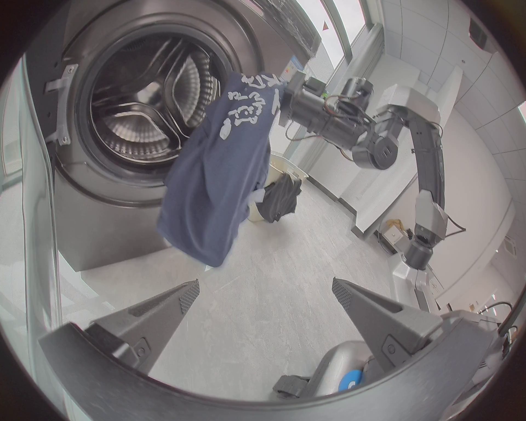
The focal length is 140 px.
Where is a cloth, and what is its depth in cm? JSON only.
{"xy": [278, 202], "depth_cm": 71.8}
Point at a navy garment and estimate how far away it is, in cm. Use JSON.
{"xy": [222, 164], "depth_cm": 18.4}
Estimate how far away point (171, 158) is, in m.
0.331
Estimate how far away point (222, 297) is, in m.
0.439
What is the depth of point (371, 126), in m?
0.183
